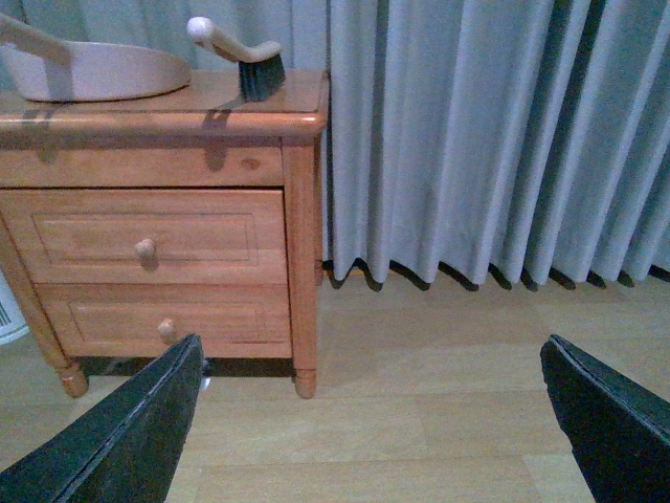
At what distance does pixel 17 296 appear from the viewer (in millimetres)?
607

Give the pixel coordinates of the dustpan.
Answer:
(99,71)

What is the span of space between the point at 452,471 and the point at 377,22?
76.5 centimetres

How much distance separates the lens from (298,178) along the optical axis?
0.523m

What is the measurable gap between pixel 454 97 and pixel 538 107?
0.540 feet

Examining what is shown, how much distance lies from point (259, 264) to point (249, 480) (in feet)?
1.067

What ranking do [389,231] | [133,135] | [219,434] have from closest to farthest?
[133,135] → [219,434] → [389,231]

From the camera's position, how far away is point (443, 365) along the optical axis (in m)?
0.838

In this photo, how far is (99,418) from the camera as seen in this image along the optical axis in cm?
7.2

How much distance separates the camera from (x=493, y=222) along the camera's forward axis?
0.857 metres

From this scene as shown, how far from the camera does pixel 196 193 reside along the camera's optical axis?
0.534 m

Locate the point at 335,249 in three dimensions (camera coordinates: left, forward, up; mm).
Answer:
(-1, 937, 14)

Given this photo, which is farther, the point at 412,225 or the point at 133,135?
the point at 412,225

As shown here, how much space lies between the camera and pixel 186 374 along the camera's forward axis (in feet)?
0.300

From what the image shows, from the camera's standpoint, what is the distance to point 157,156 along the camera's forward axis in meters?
0.513

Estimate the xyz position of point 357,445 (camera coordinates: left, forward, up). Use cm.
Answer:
(-3.6, 67.4, -30.8)

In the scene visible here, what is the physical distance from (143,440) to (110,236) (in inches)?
22.05

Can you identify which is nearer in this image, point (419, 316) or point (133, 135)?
point (133, 135)
